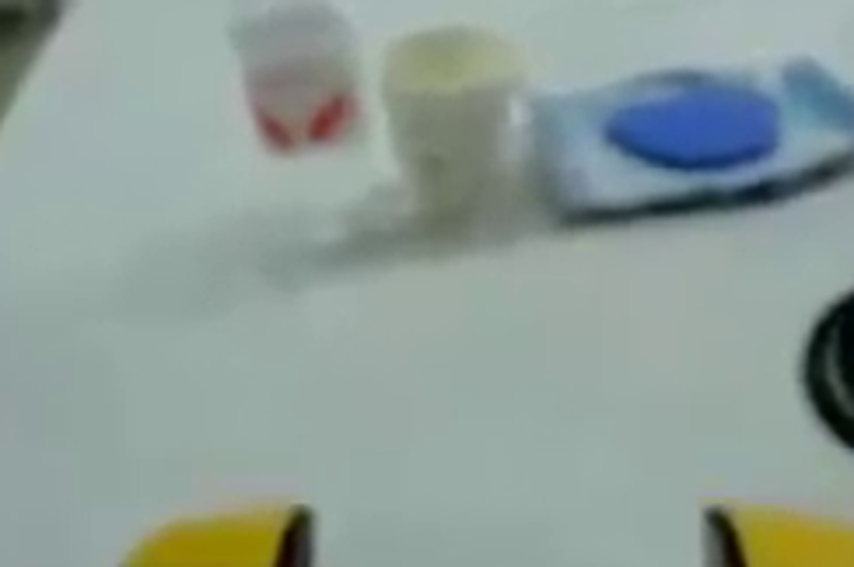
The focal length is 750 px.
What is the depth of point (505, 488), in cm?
26.6
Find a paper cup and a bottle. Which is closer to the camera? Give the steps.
Paper cup: at (453, 75), depth ≈ 35.6 cm
Bottle: at (299, 68), depth ≈ 31.1 cm
Depths: 31.1 < 35.6
Answer: bottle
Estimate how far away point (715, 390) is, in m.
0.29
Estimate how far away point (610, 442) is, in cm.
27.9
